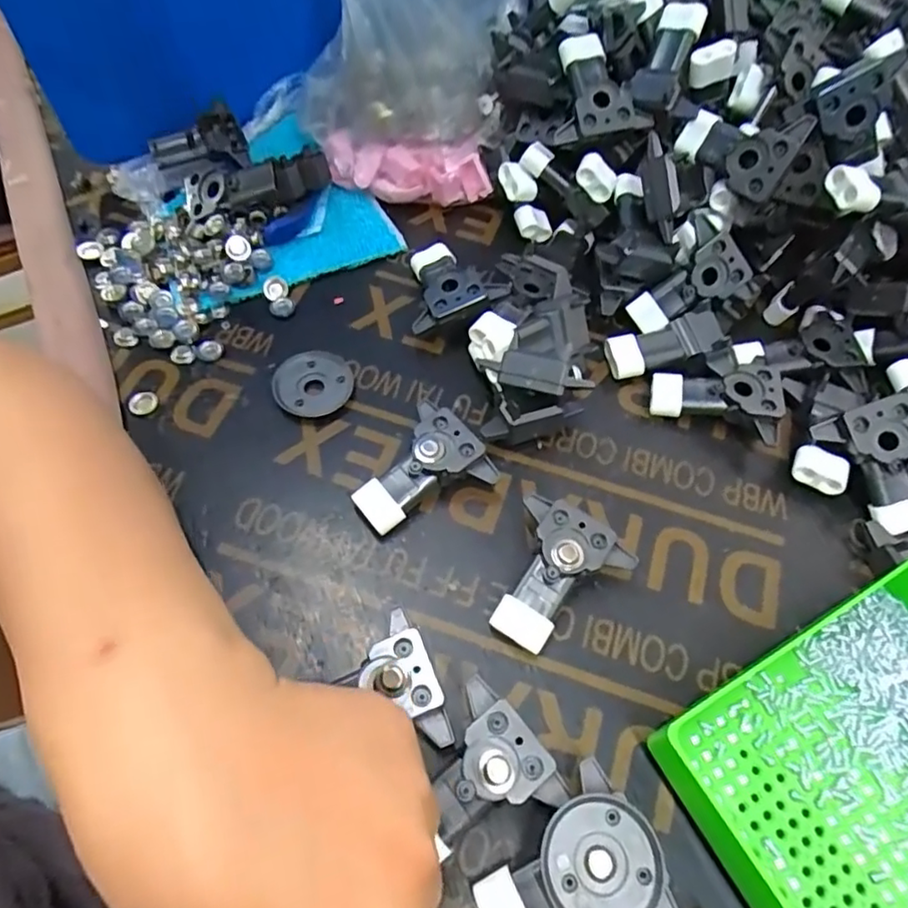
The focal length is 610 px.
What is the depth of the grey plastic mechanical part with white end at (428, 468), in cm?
30.4
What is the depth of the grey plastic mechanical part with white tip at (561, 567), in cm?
28.3
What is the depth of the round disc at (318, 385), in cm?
33.7
